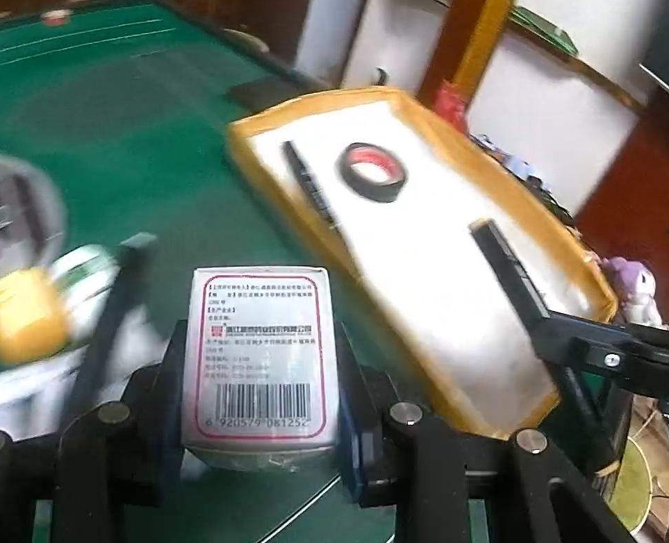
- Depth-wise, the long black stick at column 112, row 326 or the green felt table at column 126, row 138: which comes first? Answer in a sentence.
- Comparing how far the long black stick at column 112, row 326 and the green felt table at column 126, row 138 are from the camera, the nearer is the long black stick.
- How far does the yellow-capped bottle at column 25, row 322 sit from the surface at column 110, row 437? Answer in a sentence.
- The yellow-capped bottle at column 25, row 322 lies at a distance from the surface at column 110, row 437 of about 12.9 centimetres.
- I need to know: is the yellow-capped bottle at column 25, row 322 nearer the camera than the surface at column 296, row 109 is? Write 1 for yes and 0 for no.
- 1
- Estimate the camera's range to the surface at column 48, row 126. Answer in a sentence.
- The distance between the lens and the surface at column 48, row 126 is 28.9 centimetres.
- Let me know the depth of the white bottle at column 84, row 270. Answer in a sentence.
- From where the picture was taken, the white bottle at column 84, row 270 is about 18.8 centimetres away.
